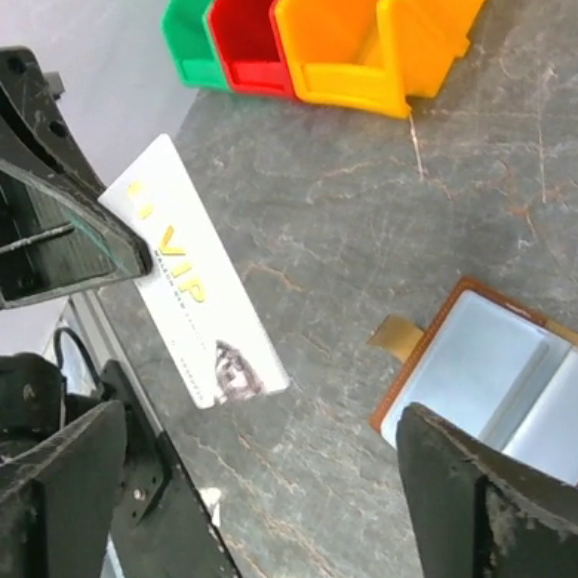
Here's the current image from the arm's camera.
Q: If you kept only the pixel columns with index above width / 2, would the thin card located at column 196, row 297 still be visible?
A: No.
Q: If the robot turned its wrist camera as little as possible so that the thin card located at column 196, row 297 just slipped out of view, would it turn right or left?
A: Right.
